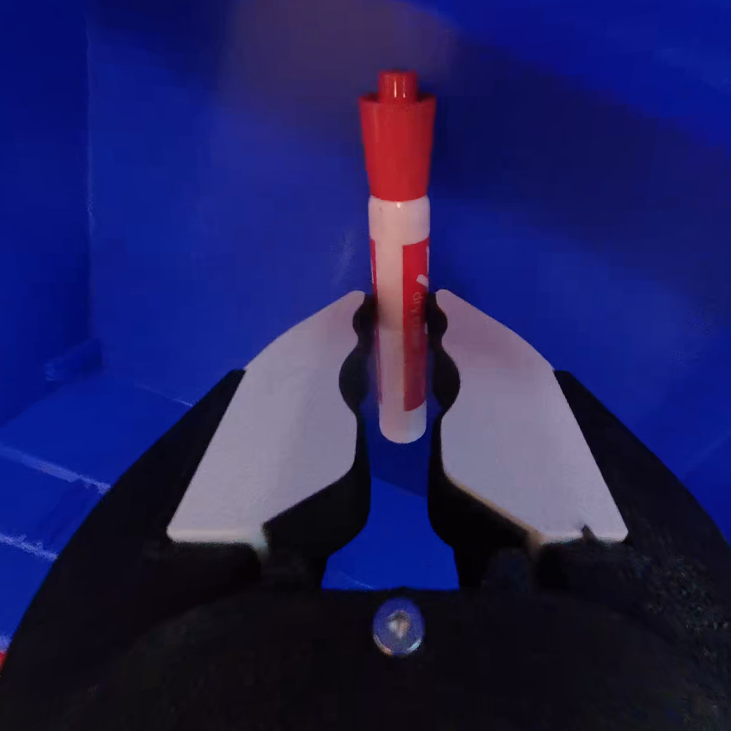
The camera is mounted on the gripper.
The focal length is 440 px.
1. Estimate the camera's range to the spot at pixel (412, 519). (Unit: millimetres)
215mm
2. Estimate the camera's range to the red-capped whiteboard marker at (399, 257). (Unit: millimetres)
115mm
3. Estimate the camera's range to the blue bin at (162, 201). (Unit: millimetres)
163mm
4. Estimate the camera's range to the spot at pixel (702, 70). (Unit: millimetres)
73mm
